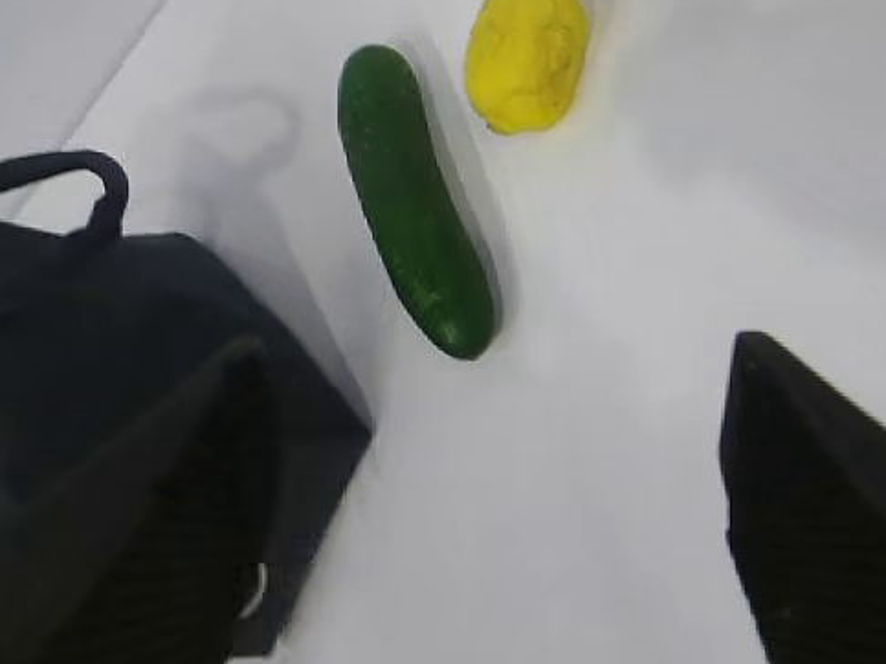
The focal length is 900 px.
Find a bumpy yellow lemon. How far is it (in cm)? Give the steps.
Position in the image: (531, 33)
Opposite edges: (472, 40), (583, 63)
Apparent span = sqrt((583 - 472)**2 + (63 - 40)**2) = 113 px
True span ~ 4.7 cm
Distance from the camera = focal length * true span / apparent span = 900 * 4.7 / 113 = 37.4 cm
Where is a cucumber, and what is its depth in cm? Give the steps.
Position in the image: (433, 266)
Opposite edges: (367, 221), (448, 192)
Apparent span = sqrt((448 - 367)**2 + (221 - 192)**2) = 86 px
True span ~ 3.8 cm
Distance from the camera = focal length * true span / apparent span = 900 * 3.8 / 86 = 39.8 cm
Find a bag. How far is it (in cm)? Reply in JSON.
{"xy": [136, 455], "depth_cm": 8.7}
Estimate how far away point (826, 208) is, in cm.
29.7
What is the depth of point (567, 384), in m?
0.354
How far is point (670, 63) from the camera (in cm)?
35.2
